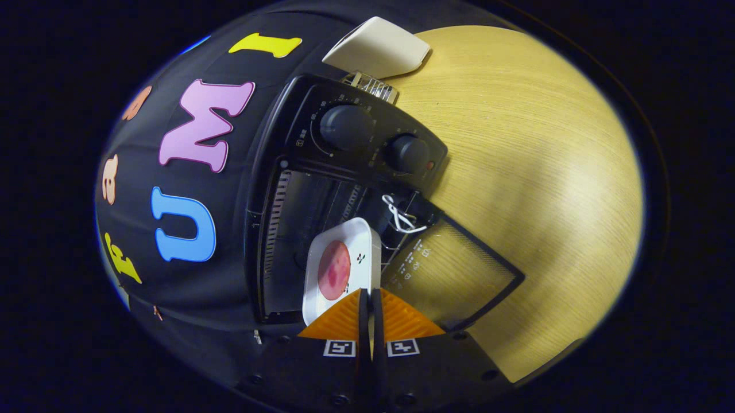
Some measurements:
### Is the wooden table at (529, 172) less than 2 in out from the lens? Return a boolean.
False

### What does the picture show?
It shows a gripper with a white tray at an open black toaster oven on a light wooden surface, with colourful letters on black material beside it.

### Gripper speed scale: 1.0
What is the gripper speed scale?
It is 1.0.

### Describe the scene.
A black toaster oven with two knobs sits open on a light wooden surface, and a gripper with orange fingers holds a white tray with a round reddish-pink item near its opening. Colourful letters are stuck on black material on the left. A white object lies beyond the oven.

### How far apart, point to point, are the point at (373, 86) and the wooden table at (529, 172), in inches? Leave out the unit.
12.7

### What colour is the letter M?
The letter M is pinkish purple.

